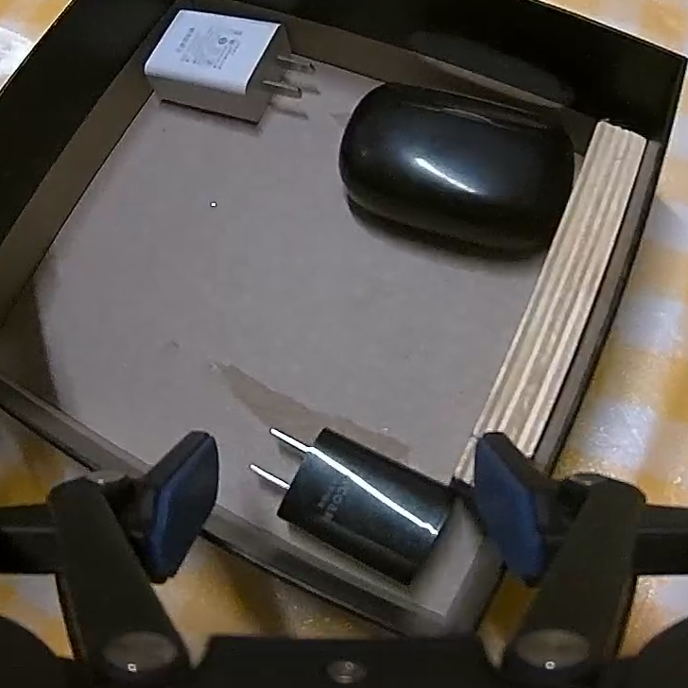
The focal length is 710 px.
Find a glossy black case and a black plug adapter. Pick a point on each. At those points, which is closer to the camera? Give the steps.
Glossy black case: pixel (455, 177), depth ≈ 22.6 cm
Black plug adapter: pixel (366, 512), depth ≈ 18.1 cm
Comparison: 18.1 < 22.6
Closer to the camera: black plug adapter
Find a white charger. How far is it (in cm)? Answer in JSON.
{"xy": [219, 63], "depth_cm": 25.8}
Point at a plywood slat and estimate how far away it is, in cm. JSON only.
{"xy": [574, 281], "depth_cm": 20.1}
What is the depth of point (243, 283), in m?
0.249
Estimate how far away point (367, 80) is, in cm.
27.3
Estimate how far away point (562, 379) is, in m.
0.190
